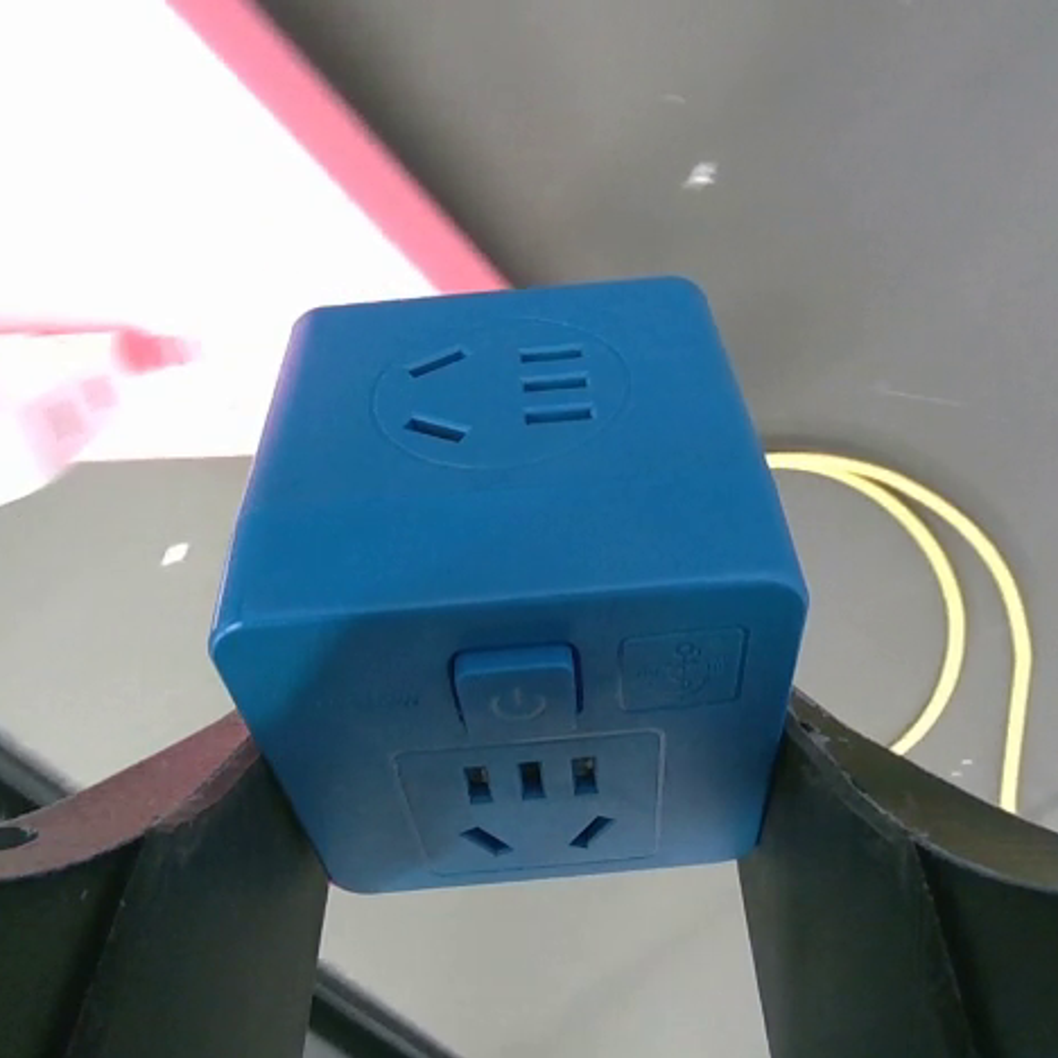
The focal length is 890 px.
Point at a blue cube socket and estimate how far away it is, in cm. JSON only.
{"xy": [509, 611], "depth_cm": 8.3}
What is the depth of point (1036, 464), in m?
0.216
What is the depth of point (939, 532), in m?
0.228
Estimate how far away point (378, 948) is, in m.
0.339
